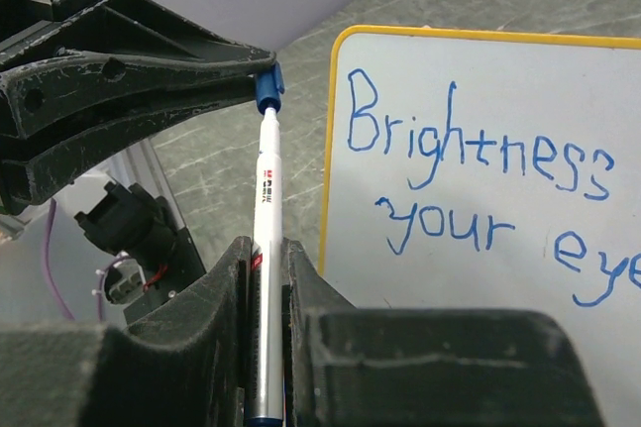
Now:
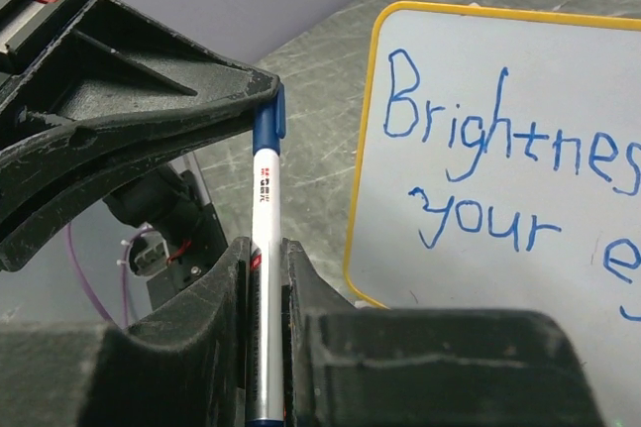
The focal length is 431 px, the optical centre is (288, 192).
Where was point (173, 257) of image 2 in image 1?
[150, 282]
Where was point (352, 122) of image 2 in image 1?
[319, 141]
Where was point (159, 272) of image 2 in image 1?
[135, 300]
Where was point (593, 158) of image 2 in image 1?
[536, 159]
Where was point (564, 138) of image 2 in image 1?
[509, 142]
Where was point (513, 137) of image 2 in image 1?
[465, 144]
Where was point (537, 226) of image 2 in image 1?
[493, 225]
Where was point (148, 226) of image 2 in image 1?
[123, 254]
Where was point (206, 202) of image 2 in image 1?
[181, 226]
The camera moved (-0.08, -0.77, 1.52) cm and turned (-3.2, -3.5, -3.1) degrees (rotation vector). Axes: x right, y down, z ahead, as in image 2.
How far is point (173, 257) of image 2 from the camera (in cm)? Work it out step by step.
Match in image 1: (150, 282)
Lens distortion: small
Corrected for the turn = (150, 282) rotated by (3.2, 3.5, 3.1) degrees = (176, 249)
Shift in y = 249 - 257 = -8 px, too small to triangulate
Estimated depth ~ 58.8 cm
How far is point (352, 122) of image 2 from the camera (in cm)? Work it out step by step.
Match in image 1: (319, 141)
Lens distortion: small
Corrected for the turn = (319, 141) rotated by (3.2, 3.5, 3.1) degrees = (349, 118)
Shift in y = 118 - 122 = -4 px, too small to triangulate
Estimated depth ~ 61.8 cm
